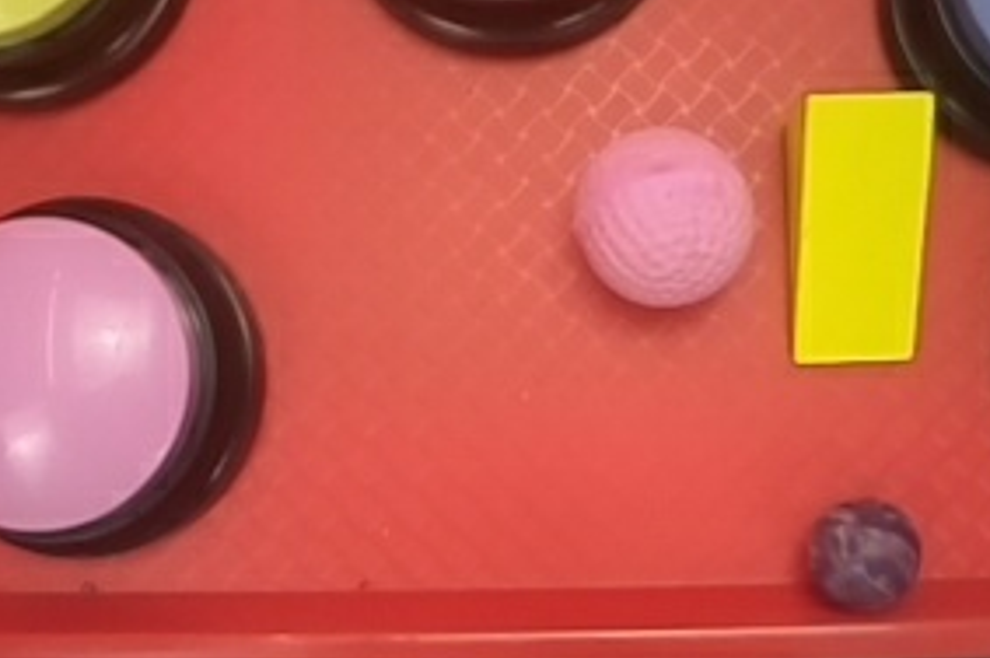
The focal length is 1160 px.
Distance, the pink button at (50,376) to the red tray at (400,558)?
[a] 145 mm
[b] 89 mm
b
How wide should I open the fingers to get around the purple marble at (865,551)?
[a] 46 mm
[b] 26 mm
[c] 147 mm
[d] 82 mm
b
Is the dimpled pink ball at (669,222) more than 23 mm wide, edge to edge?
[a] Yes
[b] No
a
